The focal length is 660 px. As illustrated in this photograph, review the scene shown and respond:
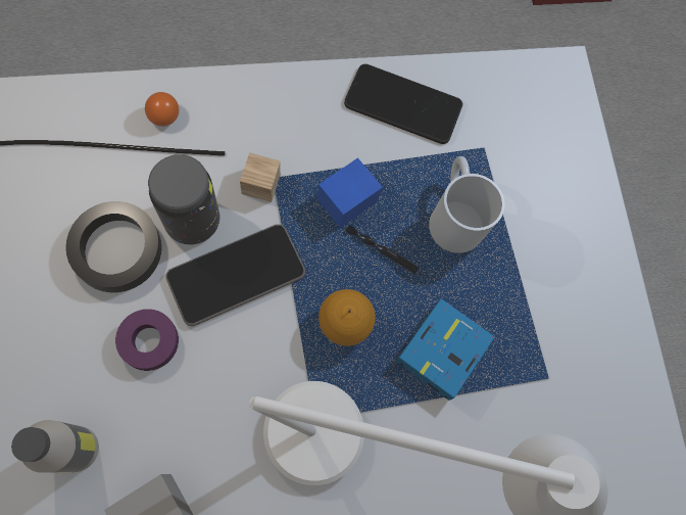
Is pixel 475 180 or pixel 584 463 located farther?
pixel 475 180

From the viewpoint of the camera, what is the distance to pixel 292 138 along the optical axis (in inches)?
33.73

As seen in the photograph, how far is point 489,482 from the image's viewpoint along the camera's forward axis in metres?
0.747

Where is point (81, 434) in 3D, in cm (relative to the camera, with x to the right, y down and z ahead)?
(-26.8, 18.2, 66.7)

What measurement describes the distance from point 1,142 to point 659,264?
1579 mm

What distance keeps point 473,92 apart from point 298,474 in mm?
541

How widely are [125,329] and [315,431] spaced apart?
0.804 feet

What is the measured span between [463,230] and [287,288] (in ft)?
0.716

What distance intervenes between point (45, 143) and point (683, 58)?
1.831 meters

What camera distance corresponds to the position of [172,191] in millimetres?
697

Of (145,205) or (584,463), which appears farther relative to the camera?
(145,205)

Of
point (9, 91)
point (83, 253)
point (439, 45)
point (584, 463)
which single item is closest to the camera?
point (584, 463)

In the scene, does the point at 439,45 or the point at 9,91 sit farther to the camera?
the point at 439,45

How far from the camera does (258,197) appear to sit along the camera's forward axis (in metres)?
0.824

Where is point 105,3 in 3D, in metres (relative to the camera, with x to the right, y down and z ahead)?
(-0.679, -0.726, 1.864)

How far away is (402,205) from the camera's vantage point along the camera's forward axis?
0.839 metres

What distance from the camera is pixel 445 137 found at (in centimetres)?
86.6

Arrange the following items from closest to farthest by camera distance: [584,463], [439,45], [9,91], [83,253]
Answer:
[584,463] → [83,253] → [9,91] → [439,45]

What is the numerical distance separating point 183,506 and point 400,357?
0.925 ft

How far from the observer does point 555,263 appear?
2.739 ft

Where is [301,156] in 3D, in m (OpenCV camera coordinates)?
(-0.053, -0.129, 0.850)

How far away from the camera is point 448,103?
882mm

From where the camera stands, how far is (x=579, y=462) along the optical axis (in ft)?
1.732
